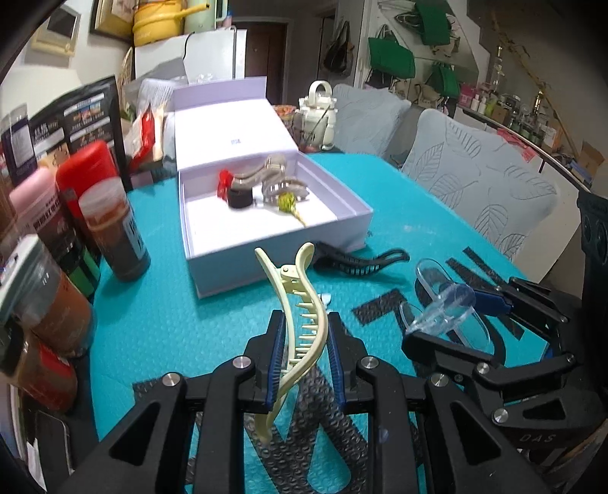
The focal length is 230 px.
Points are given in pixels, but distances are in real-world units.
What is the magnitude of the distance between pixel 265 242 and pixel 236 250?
29 mm

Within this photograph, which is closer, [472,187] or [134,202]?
[134,202]

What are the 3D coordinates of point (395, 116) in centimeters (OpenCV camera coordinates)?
(31.5, -48.1, 64.8)

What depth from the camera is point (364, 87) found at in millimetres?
1544

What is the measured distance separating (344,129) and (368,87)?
46.73 inches

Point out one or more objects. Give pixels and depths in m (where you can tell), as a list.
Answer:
- black hair tie (239, 198)
- white kettle (319, 114): 0.534 m
- open lilac box (274, 251): 0.240 m
- grey clip (262, 169): 0.328 m
- green-yellow pin (289, 203): 0.339 m
- black banana clip (361, 262): 0.262 m

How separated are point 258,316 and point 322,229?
0.375 feet

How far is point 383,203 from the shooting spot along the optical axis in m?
0.400

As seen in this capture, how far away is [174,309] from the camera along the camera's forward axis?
218 millimetres

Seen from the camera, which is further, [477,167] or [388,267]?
[477,167]

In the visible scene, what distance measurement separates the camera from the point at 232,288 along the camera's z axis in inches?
9.65

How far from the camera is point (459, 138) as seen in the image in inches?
18.13

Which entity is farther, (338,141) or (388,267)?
(338,141)

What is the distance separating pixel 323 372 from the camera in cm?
18.9

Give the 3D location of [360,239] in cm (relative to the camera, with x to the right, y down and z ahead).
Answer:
(7.6, -2.4, 30.0)

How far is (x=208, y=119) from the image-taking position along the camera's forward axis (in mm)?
393

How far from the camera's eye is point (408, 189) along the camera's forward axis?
1.467 feet

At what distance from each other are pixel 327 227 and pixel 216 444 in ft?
0.761
